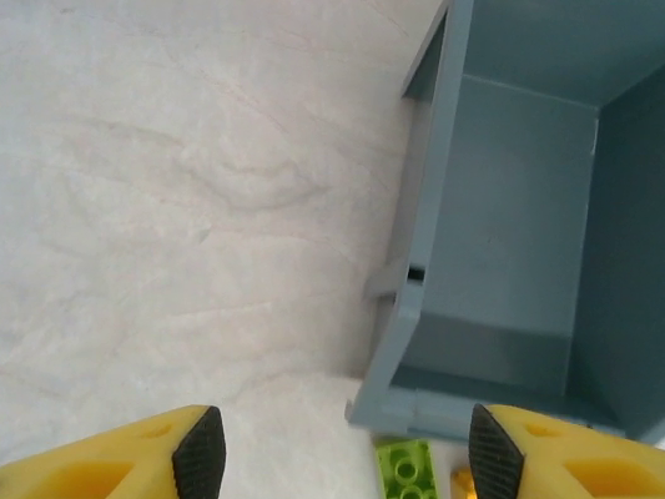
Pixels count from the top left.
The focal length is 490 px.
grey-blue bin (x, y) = x=575, y=195
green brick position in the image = x=409, y=494
